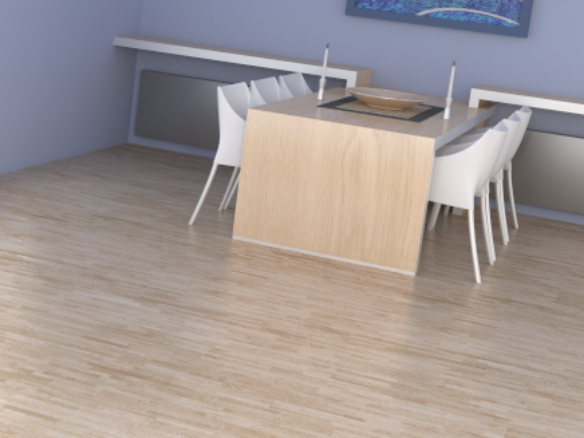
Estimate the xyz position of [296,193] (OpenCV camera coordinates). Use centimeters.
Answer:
(2, -14, 633)

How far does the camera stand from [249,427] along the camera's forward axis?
3.93 m

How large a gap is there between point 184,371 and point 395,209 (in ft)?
7.05

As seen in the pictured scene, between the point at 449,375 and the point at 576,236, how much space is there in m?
3.34

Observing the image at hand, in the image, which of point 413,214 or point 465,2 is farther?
point 465,2

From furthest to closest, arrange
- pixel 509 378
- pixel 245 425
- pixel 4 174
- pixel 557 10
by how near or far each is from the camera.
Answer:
pixel 557 10
pixel 4 174
pixel 509 378
pixel 245 425

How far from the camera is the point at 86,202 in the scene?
686 centimetres

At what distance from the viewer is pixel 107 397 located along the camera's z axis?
4002mm

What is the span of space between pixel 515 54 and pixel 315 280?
10.0ft

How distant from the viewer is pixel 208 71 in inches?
348

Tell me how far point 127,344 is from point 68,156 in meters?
3.88

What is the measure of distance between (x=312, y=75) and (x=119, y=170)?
1630mm

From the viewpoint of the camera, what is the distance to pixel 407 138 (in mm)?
6114

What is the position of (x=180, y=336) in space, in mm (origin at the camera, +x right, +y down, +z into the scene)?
(-444, 466, 4729)

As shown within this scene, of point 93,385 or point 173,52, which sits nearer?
point 93,385

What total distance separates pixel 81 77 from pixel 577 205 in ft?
11.4

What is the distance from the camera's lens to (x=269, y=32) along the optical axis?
866cm

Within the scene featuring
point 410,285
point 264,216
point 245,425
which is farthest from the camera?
point 264,216

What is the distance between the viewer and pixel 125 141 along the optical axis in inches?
357

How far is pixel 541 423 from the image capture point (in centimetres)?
438

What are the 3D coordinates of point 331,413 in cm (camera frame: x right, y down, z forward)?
(13, 66, 417)

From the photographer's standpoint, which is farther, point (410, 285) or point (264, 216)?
point (264, 216)

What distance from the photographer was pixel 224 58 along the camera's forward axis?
830 cm
